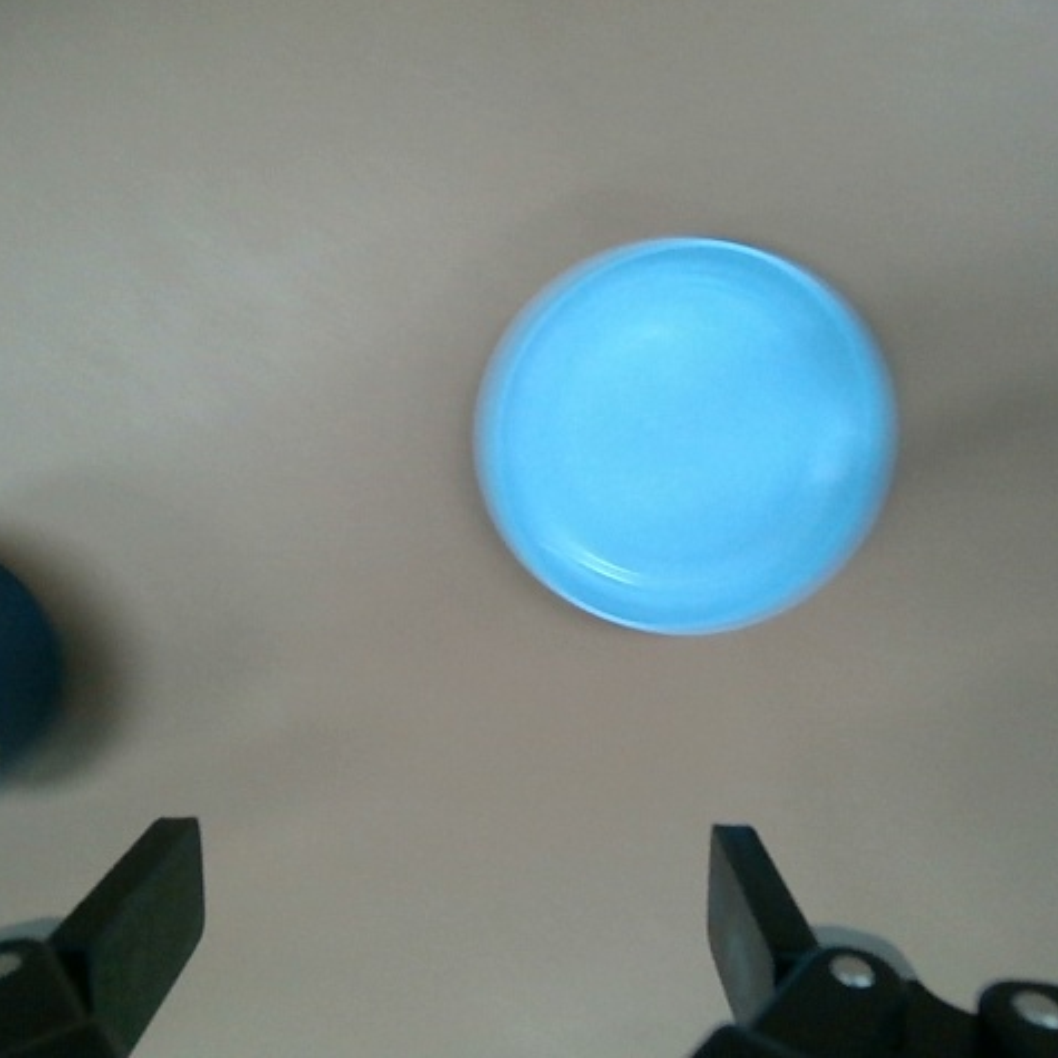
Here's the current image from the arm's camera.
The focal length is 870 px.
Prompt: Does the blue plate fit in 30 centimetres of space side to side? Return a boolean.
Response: True

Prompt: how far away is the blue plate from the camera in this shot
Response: 44.3 centimetres

